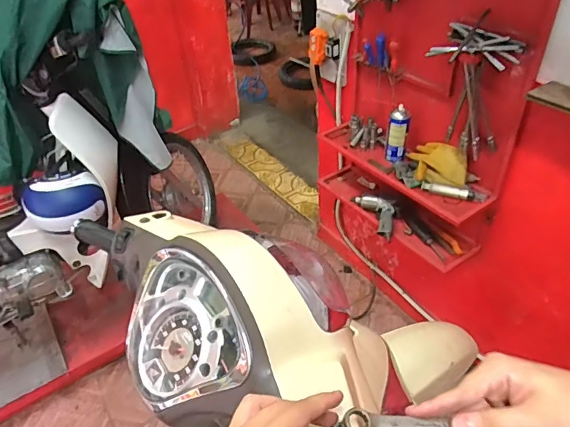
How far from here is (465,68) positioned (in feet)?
3.573

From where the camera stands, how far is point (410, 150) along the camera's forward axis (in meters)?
1.412

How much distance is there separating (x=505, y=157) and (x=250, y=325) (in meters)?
1.006

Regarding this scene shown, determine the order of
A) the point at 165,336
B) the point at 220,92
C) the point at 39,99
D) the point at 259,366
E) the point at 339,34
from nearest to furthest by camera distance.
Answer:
the point at 259,366 < the point at 165,336 < the point at 39,99 < the point at 339,34 < the point at 220,92

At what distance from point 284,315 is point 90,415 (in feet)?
4.761

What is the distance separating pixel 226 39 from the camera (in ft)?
8.380

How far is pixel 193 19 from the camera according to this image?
246.8cm

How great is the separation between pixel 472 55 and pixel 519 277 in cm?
67.2

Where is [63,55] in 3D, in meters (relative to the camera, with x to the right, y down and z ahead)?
(-0.597, -0.425, 1.222)

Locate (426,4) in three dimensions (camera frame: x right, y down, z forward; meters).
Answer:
(0.359, -0.531, 1.151)

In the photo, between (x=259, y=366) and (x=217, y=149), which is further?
(x=217, y=149)

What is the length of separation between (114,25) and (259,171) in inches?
58.53

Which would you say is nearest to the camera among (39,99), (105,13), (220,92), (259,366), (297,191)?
(259,366)

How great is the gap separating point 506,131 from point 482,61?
200 millimetres

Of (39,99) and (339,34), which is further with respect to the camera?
(339,34)

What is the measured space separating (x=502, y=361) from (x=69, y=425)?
5.317ft

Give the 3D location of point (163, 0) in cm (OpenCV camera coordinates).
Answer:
(-63.2, -111.3, 236.7)

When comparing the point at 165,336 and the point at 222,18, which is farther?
the point at 222,18

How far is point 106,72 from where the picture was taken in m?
1.278

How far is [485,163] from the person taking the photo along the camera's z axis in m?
1.231

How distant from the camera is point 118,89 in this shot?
52.33 inches

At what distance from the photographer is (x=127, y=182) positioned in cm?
160.6

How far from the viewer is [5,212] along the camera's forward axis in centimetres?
146.1
